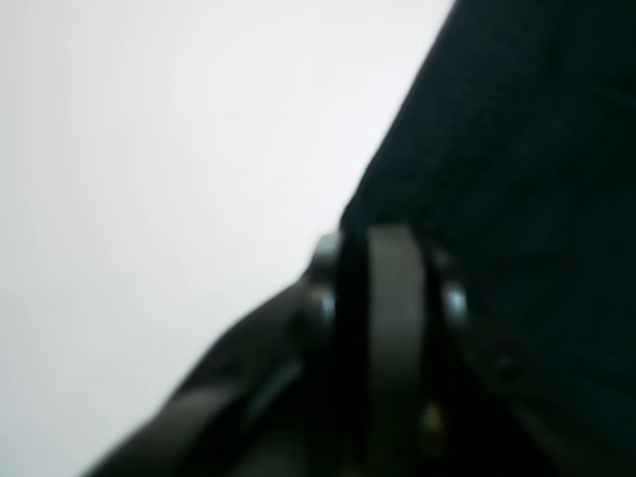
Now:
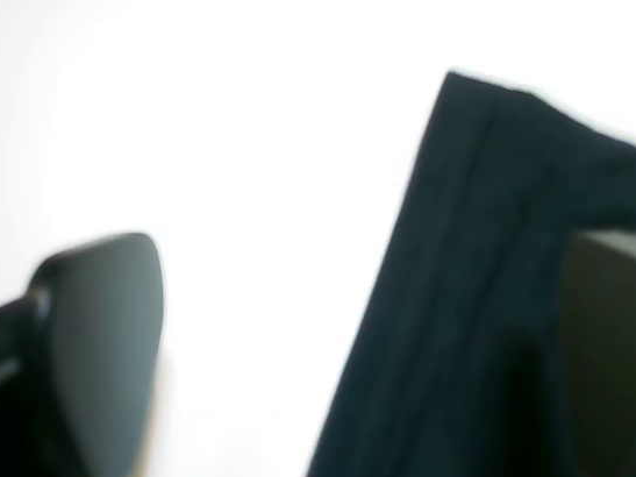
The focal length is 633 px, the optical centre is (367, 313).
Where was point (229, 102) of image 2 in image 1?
out of view
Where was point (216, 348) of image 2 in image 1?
out of view
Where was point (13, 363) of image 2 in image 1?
on the gripper
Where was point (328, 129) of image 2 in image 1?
out of view
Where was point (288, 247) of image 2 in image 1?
out of view
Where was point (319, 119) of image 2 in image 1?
out of view
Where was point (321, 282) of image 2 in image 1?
out of view
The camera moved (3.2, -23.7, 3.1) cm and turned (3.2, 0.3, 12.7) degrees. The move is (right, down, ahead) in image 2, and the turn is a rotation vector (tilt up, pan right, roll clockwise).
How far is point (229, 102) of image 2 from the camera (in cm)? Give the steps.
In image 1: out of view, so can't triangulate
Estimated depth ≈ 17.2 cm
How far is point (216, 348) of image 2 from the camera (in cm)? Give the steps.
In image 1: out of view, so can't triangulate
Estimated depth ≈ 15.6 cm
